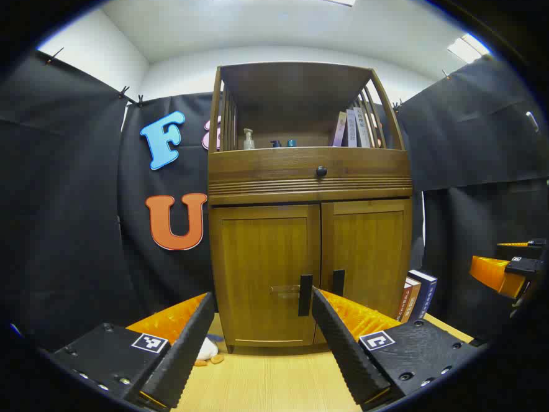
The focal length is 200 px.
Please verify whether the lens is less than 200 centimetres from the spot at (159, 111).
yes
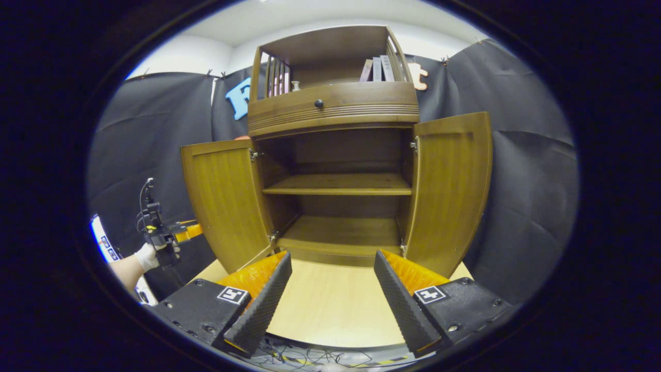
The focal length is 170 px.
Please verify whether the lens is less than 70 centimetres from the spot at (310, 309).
yes
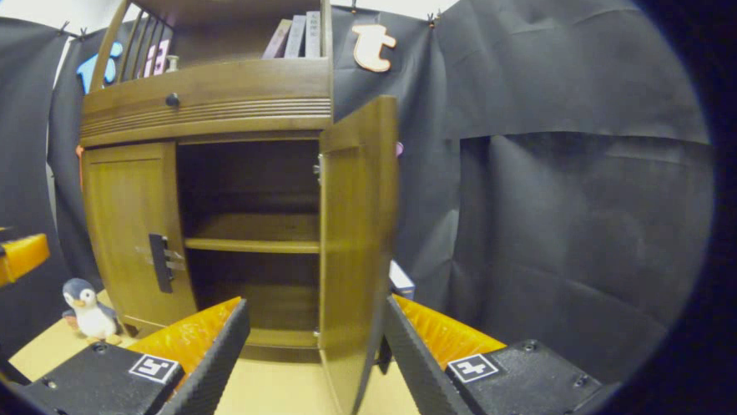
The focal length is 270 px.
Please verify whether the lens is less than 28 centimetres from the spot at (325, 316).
no
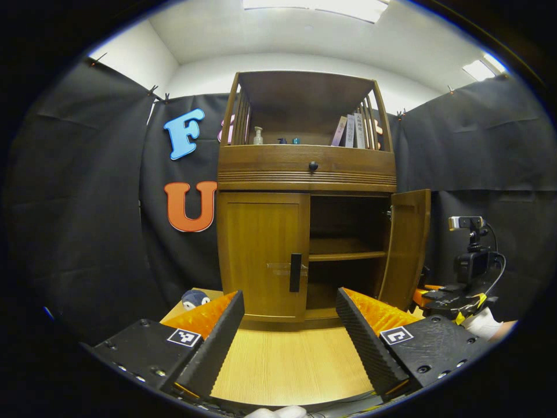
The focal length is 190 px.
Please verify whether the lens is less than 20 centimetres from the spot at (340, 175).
no
